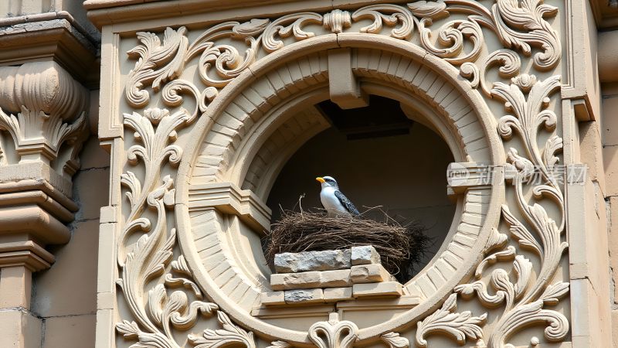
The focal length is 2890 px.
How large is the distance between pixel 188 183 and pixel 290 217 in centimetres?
60

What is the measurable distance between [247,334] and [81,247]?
2.19 meters

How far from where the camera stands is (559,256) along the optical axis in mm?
14555

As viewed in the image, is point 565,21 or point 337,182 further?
point 337,182

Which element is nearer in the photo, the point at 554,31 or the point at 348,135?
the point at 554,31

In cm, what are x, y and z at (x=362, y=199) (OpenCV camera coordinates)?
(33, 16, 1798)

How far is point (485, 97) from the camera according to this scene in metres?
15.4

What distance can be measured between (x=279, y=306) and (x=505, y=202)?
1328 mm

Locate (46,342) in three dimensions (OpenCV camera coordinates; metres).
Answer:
(-1.52, 0.98, 16.80)

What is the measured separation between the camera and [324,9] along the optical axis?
16.3 meters

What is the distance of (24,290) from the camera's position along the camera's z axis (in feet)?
54.8

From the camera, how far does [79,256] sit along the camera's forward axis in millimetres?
17062

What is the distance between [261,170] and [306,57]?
0.97m

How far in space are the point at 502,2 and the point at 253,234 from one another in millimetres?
2102

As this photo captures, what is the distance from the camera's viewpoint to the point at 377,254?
50.2 feet

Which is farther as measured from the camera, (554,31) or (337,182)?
(337,182)

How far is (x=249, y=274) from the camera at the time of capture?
1579 centimetres

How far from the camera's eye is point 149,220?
52.4ft

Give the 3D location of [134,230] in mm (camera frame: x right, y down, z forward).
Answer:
(-963, 310, 15969)

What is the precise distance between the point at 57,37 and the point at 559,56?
334cm

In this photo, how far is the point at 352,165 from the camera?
18328 millimetres
